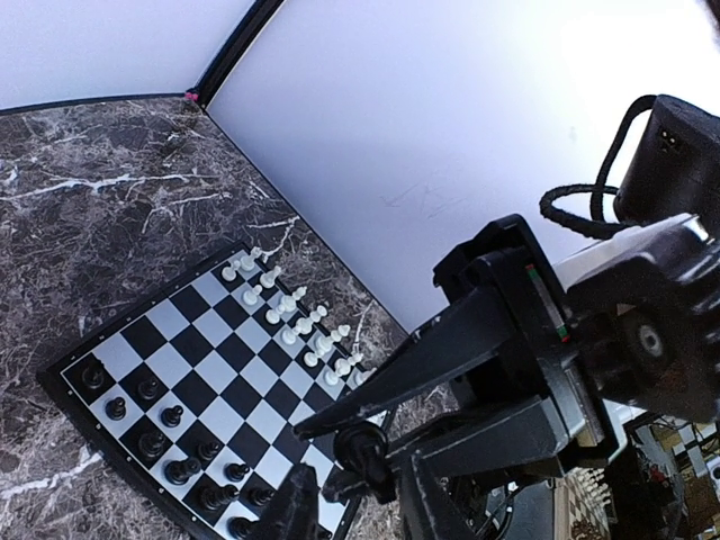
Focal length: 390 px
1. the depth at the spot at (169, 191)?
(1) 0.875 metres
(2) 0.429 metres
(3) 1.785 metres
2
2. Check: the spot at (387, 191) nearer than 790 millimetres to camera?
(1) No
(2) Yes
2
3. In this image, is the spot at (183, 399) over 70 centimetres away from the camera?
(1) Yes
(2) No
2
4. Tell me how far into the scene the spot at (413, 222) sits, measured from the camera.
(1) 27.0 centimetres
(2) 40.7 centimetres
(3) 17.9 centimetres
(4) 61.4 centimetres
4
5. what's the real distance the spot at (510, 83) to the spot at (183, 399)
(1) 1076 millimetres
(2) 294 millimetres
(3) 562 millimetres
3
